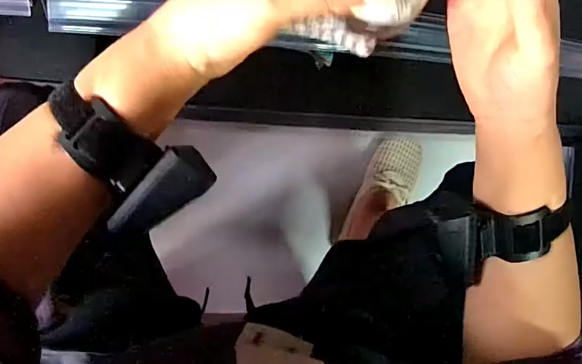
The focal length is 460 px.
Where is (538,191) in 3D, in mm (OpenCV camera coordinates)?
(163, 13, 271)

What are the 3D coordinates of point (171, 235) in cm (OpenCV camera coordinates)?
(-19.7, 9.4, 74.6)

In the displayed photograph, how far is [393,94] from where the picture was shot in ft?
2.530

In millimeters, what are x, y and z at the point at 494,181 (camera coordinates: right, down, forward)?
(135, 4, 283)

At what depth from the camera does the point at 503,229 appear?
0.940 ft

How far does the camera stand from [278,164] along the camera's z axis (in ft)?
2.552

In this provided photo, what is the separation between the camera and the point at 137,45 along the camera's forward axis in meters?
0.227

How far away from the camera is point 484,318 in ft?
1.042

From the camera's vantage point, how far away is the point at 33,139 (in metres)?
0.230

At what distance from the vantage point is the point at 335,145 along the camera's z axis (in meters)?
0.802

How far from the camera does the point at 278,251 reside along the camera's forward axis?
830 millimetres

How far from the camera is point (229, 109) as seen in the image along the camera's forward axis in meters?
0.714
